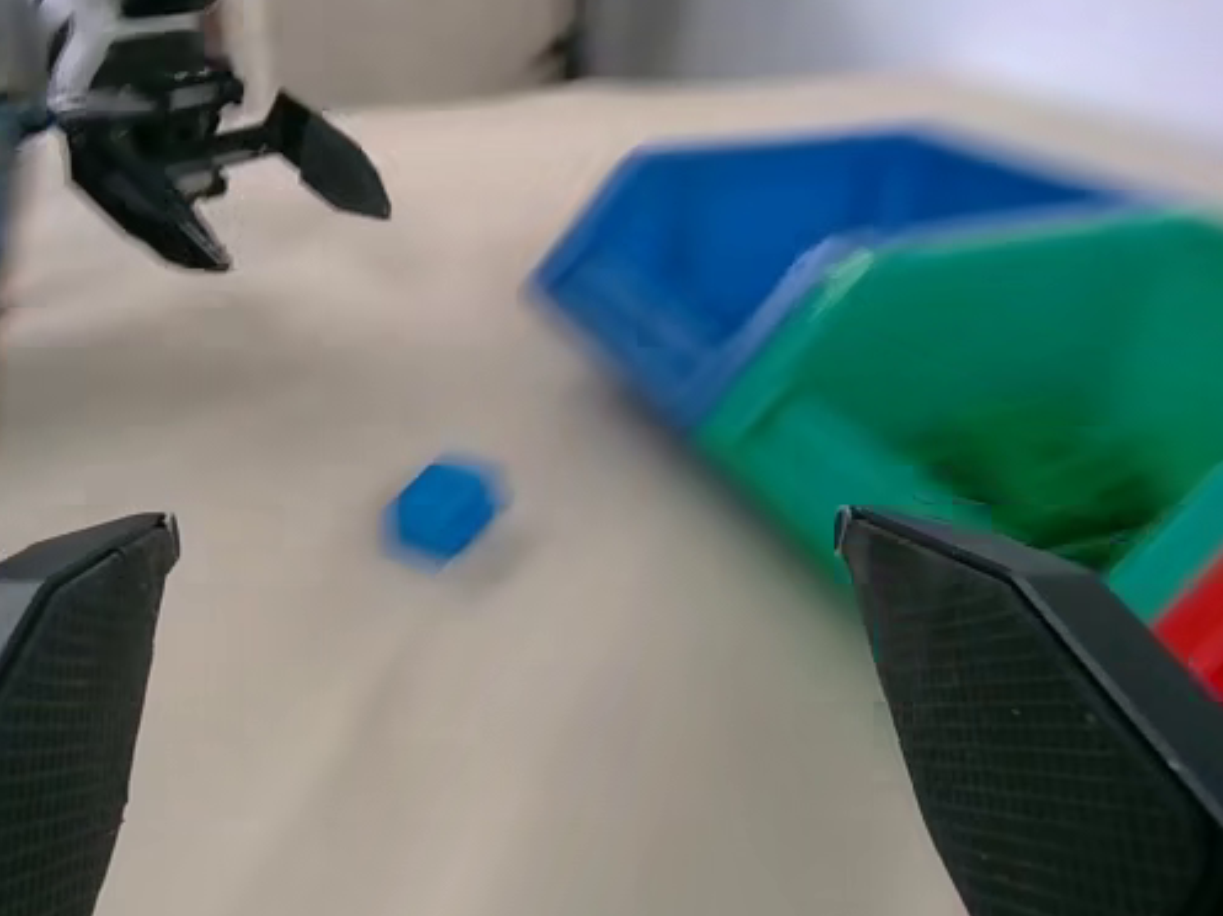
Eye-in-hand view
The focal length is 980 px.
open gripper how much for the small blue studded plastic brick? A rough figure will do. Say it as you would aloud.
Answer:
one inch
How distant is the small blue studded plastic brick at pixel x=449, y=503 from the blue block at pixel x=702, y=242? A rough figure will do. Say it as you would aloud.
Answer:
seven inches
